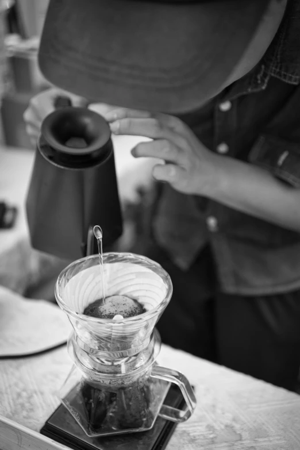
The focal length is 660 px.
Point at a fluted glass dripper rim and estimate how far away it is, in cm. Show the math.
Pixel: (112, 260)
Edges: (55, 287), (171, 284)
Span in pixels = √((171 − 55)² + (287 − 284)²) = 116 px
Physical span ≈ 12.2 cm
Distance = focal length × physical span ÷ span in pixels = 660 × 12.2 ÷ 116 = 69.4 cm
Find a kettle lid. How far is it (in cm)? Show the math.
Pixel: (75, 137)
Edges: (41, 131), (110, 142)
Span in pixels = √((110 − 41)² + (142 − 131)²) = 70 px
Physical span ≈ 8.2 cm
Distance = focal length × physical span ÷ span in pixels = 660 × 8.2 ÷ 70 = 77.3 cm
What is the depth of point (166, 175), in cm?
83.5
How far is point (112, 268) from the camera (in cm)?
71.2
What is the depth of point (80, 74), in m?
0.645
